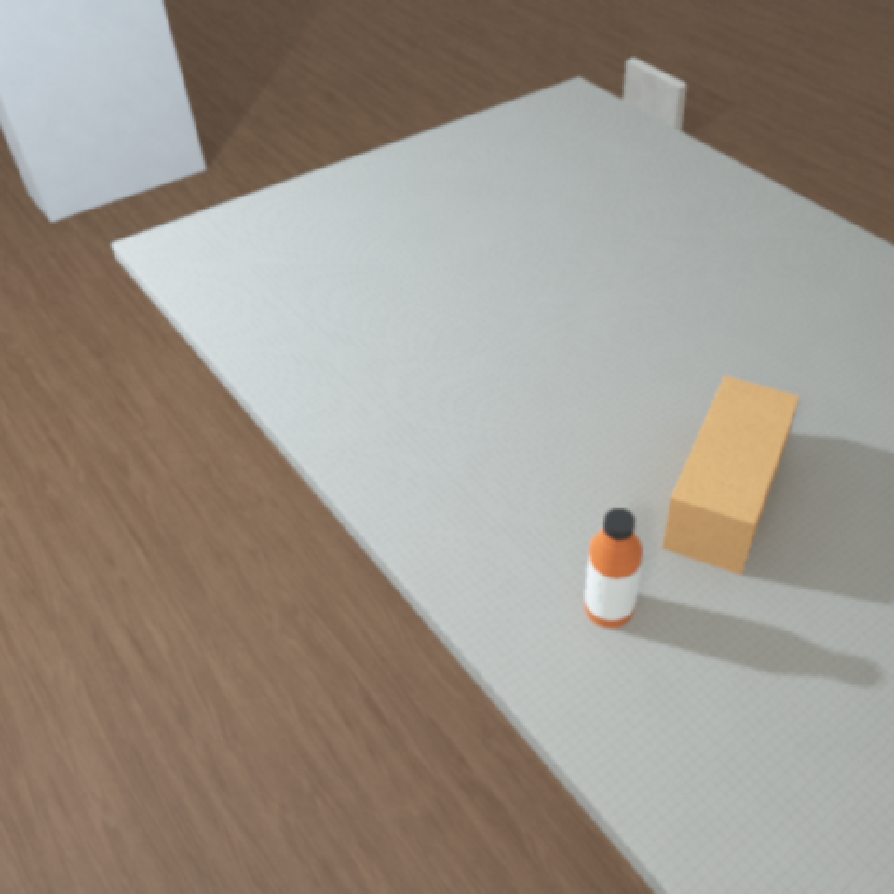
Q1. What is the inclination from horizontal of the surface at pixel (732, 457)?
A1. 0°

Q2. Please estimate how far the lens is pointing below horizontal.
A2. 45°

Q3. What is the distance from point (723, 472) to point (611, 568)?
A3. 7.6 inches

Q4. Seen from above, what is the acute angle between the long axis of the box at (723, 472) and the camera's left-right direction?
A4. 63°

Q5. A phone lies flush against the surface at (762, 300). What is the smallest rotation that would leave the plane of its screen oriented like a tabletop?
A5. 0°

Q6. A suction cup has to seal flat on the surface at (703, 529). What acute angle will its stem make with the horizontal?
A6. 0°

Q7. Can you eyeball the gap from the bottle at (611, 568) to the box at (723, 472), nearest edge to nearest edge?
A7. 3.0 inches

